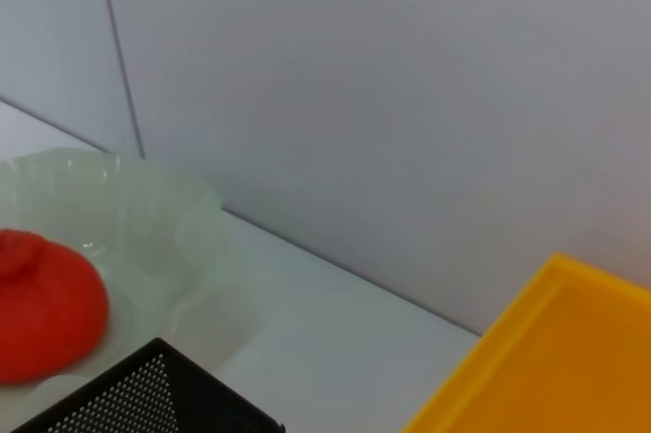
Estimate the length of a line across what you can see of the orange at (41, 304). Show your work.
Real size ≈ 7.5 cm
Edge pixels: (41, 236), (41, 378)
Size in pixels = 378 − 236 = 142 px
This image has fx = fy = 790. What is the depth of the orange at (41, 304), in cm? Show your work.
Depth = focal length × real size ÷ size in pixels = 790 × 7.5 ÷ 142 = 41.7 cm
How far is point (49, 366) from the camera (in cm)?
42.3
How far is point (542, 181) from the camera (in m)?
0.385
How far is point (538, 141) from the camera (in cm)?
37.5
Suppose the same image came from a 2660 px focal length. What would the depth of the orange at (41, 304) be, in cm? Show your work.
Depth = focal length × real size ÷ size in pixels = 2660 × 7.5 ÷ 142 = 140.5 cm
